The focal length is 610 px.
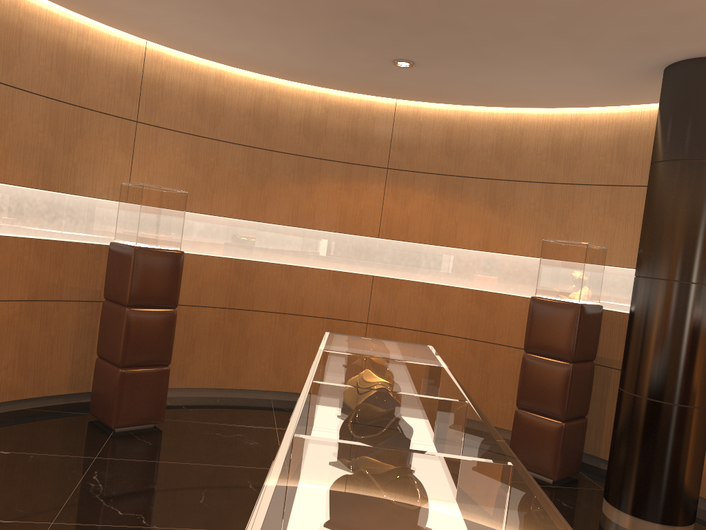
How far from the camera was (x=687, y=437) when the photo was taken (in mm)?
4175

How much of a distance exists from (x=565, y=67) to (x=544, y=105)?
1159mm

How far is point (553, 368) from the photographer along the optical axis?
5.07 meters

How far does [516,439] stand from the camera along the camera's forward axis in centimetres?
526

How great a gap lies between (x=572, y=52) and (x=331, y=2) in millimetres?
1765

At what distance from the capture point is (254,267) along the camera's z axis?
633cm

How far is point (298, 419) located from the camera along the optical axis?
166cm

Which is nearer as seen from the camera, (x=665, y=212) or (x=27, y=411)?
(x=665, y=212)

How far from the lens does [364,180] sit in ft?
21.3

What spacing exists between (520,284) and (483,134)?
1.59 m

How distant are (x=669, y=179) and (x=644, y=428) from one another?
1.75 metres

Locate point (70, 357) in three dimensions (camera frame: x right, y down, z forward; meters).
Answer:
(-2.49, 0.82, 5.39)

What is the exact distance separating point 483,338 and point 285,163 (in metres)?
2.73

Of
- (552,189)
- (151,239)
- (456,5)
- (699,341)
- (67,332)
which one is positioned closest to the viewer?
(456,5)

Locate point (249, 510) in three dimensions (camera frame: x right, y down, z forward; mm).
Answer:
(-648, 1531, 3818)

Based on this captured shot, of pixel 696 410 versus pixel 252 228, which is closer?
pixel 696 410

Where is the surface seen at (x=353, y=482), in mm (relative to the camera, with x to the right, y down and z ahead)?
(1, 447, 1261)

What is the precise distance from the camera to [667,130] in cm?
434

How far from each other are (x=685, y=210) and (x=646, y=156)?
1.47 m

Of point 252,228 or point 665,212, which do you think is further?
point 252,228

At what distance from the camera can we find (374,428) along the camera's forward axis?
5.47ft

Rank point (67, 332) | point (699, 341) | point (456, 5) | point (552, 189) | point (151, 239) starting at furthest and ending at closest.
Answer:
point (552, 189) → point (67, 332) → point (151, 239) → point (699, 341) → point (456, 5)

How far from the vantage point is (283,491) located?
1.17 metres
